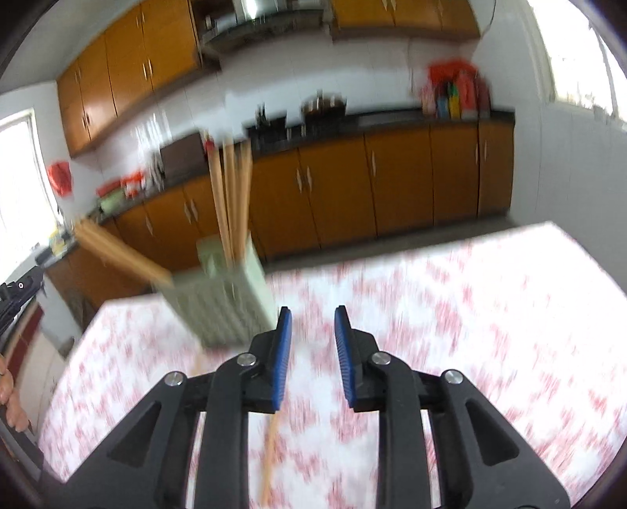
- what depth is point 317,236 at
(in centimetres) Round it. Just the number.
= 154
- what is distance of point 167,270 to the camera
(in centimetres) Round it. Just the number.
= 167
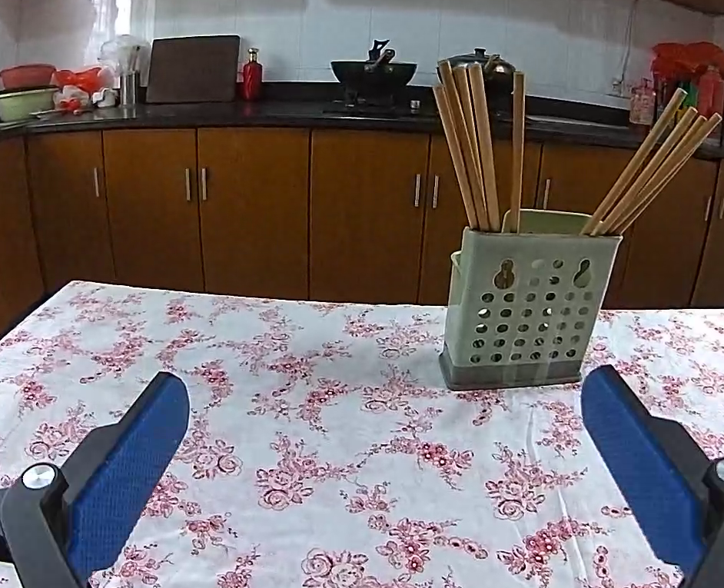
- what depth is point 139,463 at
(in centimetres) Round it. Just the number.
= 9
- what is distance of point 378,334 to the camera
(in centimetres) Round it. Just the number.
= 47
